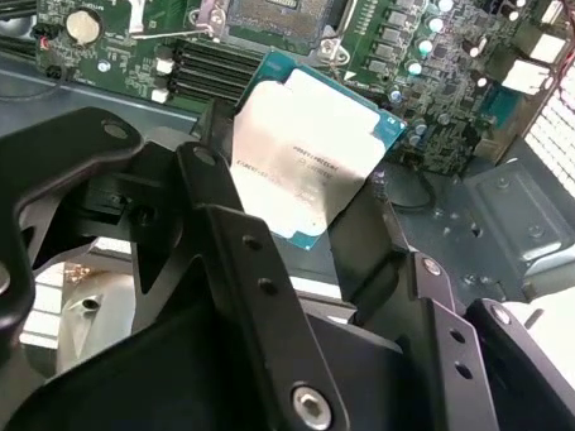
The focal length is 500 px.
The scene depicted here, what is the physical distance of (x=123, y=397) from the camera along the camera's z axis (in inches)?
2.34

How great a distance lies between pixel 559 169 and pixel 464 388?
0.235 meters

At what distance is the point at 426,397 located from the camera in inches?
3.19

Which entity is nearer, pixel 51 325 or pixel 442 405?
pixel 442 405

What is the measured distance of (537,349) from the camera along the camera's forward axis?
0.112m

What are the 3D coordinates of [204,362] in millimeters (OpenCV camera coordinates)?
(-12, 20, 70)

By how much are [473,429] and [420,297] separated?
3.5cm

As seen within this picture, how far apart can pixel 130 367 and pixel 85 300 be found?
399 millimetres

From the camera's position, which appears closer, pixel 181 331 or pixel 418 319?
pixel 181 331

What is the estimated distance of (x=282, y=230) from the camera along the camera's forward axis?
0.159m

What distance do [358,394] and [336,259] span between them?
73mm

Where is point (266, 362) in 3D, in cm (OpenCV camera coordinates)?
(-0.3, 1.9, 6.6)

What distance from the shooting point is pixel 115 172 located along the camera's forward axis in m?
0.098

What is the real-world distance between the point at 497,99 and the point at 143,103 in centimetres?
23.3

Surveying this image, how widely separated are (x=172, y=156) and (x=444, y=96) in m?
0.265

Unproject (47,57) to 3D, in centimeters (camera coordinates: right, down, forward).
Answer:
(-15.5, -10.2, 30.7)

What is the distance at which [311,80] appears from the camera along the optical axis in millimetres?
135

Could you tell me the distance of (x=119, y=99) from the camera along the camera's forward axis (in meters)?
0.321

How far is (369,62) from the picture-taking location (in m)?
0.316

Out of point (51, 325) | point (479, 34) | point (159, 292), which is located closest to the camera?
point (159, 292)

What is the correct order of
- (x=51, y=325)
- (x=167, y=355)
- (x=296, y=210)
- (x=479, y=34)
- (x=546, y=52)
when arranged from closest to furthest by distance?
(x=167, y=355) < (x=296, y=210) < (x=546, y=52) < (x=479, y=34) < (x=51, y=325)

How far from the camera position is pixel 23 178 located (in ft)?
0.253

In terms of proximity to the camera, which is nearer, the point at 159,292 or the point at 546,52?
the point at 159,292
